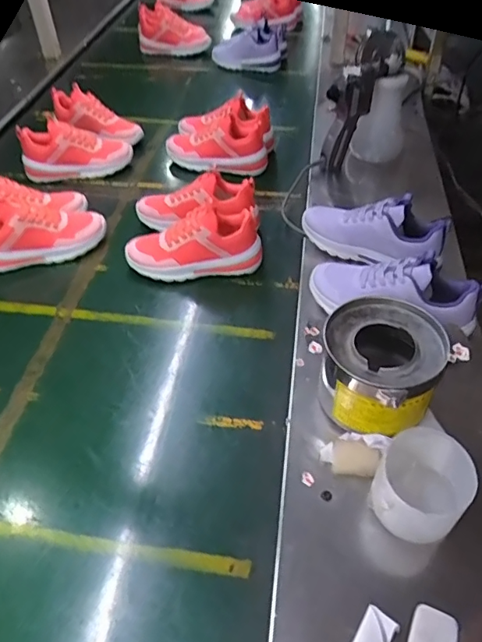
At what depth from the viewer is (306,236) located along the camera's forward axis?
0.882 m

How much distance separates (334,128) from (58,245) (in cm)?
59.9

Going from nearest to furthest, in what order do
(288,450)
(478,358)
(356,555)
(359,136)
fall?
1. (356,555)
2. (288,450)
3. (478,358)
4. (359,136)

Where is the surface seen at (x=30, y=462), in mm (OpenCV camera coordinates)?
(-266, 178, 639)

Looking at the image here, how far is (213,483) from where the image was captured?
0.609 m

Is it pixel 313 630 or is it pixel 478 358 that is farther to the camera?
pixel 478 358

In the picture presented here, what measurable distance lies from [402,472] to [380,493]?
0.090m

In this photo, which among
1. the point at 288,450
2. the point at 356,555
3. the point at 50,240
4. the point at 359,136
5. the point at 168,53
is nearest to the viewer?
the point at 356,555

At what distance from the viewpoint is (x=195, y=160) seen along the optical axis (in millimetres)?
1104

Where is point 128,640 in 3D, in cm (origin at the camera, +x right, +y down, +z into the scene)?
(-11.1, 31.6, 50.2)

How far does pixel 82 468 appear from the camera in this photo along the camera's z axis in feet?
2.091

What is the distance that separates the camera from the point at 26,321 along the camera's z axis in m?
0.807

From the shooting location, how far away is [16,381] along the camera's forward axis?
2.379ft

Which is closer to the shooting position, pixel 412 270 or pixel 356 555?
pixel 356 555

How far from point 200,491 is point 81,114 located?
2.976 feet

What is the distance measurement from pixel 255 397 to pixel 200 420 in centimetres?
8.2

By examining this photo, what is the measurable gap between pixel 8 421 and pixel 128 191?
55.2 centimetres

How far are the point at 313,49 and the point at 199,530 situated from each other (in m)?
1.703

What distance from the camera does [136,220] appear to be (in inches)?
38.06

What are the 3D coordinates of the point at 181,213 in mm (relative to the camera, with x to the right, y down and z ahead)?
(-109, -198, 929)

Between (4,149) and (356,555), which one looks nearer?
(356,555)

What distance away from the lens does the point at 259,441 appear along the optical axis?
64.8cm

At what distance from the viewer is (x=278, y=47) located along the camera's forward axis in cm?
141.8
